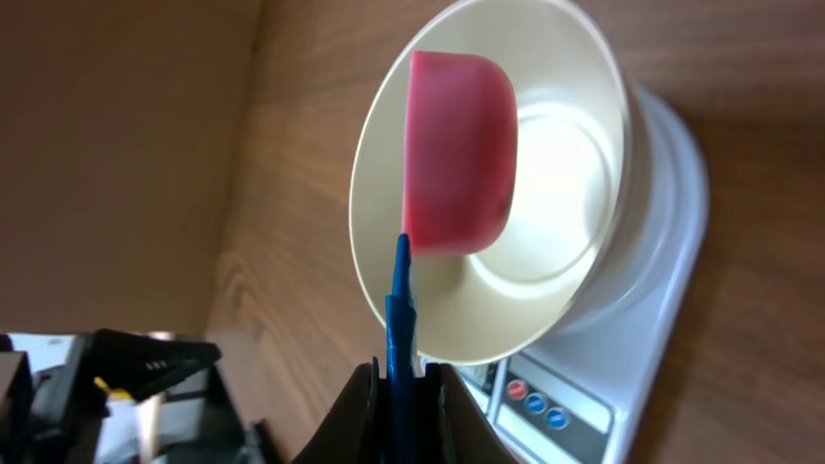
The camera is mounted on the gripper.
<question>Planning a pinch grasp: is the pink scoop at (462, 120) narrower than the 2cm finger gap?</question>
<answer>no</answer>
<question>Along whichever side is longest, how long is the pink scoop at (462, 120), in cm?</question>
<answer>6.5cm</answer>
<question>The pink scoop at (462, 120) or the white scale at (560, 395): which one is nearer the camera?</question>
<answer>the pink scoop</answer>
